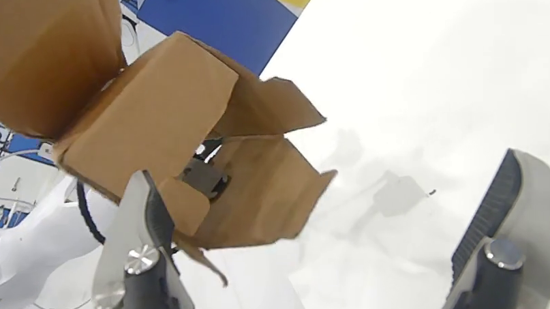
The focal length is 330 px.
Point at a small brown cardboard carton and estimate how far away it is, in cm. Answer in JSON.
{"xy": [35, 54], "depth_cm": 13.0}
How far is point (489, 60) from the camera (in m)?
0.37
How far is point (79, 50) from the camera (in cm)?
15.1
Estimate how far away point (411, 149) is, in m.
0.39
